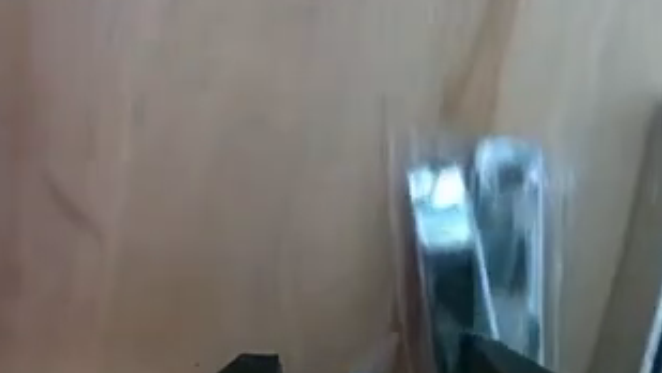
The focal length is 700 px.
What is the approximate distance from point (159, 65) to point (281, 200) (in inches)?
1.15

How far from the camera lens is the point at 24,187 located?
4.35 inches

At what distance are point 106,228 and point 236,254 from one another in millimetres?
22

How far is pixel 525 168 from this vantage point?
119 millimetres

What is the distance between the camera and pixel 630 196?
124mm

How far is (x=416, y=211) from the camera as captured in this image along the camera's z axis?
0.117 meters

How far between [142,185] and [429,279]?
0.163 feet

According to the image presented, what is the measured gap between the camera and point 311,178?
117 millimetres

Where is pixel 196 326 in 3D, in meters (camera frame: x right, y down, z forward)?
(-0.023, 0.024, 0.116)

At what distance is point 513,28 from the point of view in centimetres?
12.0

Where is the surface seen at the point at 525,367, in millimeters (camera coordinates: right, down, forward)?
(26, 25, 94)

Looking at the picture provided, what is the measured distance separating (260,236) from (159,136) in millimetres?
23

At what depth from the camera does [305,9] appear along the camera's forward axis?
0.115 m

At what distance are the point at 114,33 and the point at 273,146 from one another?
31 mm

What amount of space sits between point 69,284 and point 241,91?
0.042m

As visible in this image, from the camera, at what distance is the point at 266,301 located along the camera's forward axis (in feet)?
0.385

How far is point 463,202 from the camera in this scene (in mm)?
117

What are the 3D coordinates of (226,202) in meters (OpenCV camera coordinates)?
(-0.018, 0.003, 0.115)
